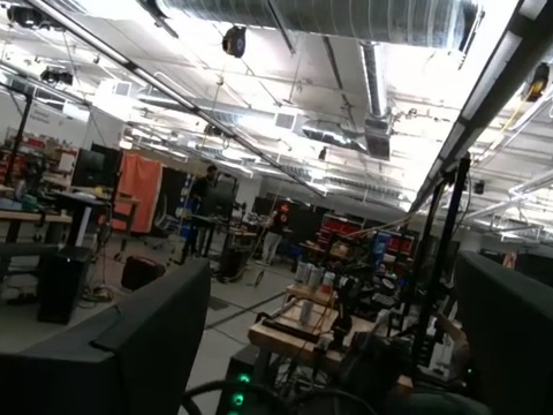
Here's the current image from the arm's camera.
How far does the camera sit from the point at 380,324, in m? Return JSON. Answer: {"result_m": 2.17}
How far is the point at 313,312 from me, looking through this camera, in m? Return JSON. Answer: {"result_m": 2.14}
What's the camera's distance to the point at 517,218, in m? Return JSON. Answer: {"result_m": 5.18}
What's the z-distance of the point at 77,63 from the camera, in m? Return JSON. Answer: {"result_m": 5.41}
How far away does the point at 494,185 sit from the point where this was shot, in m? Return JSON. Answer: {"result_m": 5.23}
